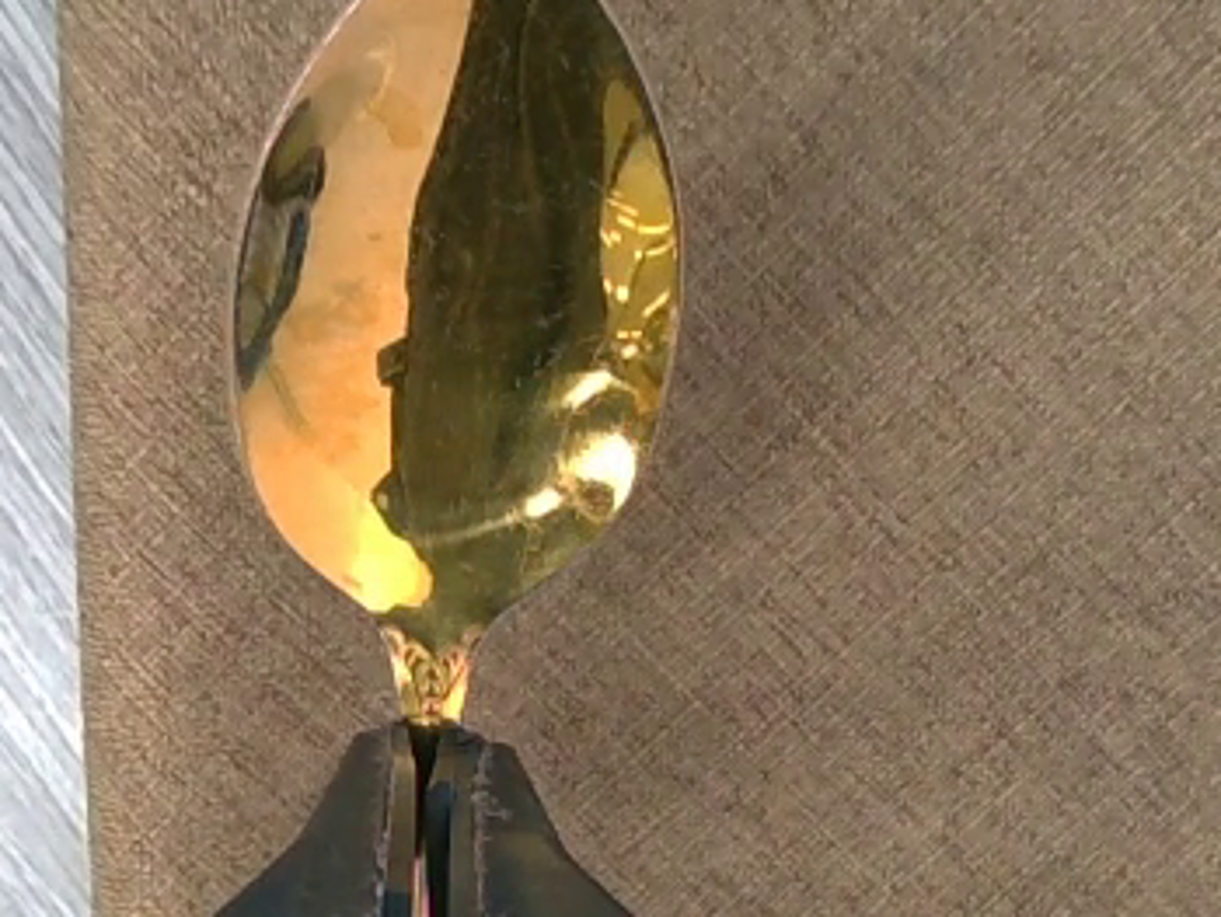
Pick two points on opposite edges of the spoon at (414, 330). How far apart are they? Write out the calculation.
Actual size ≈ 4.1 cm
Endpoints: (237, 305), (668, 366)
Size in pixels = sqrt((668 - 237)^2 + (366 - 305)^2) = 435 px
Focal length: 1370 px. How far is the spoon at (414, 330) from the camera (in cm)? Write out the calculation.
Distance = focal length * actual size / size in pixels = 1370 * 4.1 / 435 = 12.9 cm
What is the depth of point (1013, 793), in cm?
18.5
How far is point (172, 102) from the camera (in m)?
0.167
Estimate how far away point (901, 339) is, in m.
0.173
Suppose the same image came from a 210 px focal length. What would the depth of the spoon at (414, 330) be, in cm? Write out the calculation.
Distance = focal length * actual size / size in pixels = 210 * 4.1 / 435 = 2.0 cm
